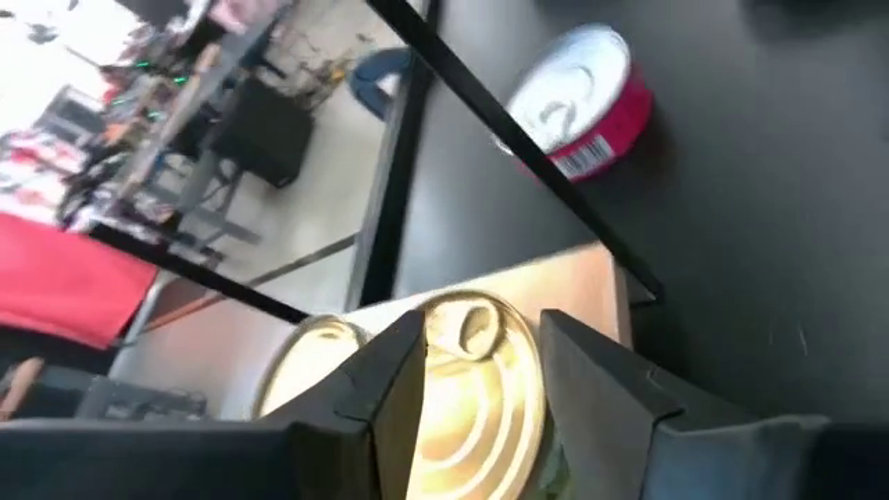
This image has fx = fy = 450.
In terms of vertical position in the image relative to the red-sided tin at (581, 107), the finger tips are further down.
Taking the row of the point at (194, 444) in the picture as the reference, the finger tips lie above it.
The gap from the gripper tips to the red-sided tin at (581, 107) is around 17.1 cm.
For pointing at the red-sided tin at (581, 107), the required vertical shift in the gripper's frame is up.
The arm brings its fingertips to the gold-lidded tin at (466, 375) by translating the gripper 0.4 cm left, 3.4 cm down and 3.1 cm forward.
